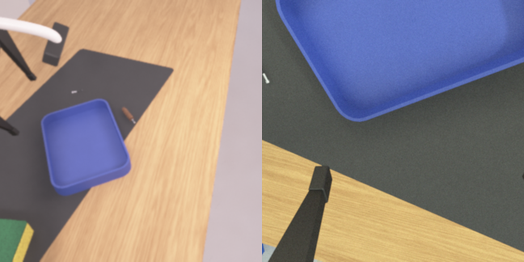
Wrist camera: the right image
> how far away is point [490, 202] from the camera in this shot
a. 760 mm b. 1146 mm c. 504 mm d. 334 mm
d.
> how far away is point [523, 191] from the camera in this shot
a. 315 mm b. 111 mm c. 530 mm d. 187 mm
a.
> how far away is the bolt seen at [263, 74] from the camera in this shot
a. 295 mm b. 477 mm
a.
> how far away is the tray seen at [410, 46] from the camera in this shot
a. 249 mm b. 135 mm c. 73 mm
a.
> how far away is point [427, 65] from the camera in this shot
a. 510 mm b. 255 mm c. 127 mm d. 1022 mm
b.
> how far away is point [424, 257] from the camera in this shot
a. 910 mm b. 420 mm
b.
